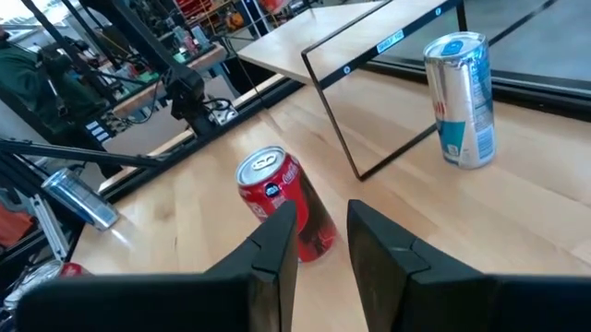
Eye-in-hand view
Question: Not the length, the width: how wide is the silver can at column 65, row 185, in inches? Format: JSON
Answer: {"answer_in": 2.0}

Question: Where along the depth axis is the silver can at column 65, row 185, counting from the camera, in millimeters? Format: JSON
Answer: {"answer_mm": 565}

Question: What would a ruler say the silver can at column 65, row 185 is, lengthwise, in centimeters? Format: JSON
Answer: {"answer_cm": 14.1}

